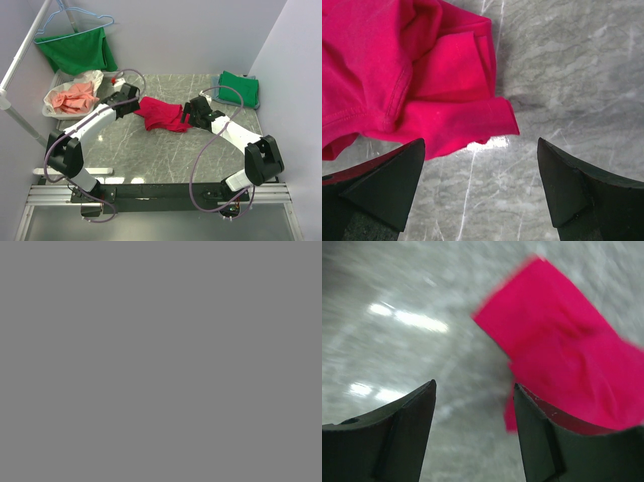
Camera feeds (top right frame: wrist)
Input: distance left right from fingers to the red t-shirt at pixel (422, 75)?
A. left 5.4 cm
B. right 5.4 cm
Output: A. left 5.4 cm
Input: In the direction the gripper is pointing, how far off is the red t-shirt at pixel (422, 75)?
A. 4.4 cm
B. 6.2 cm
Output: B. 6.2 cm
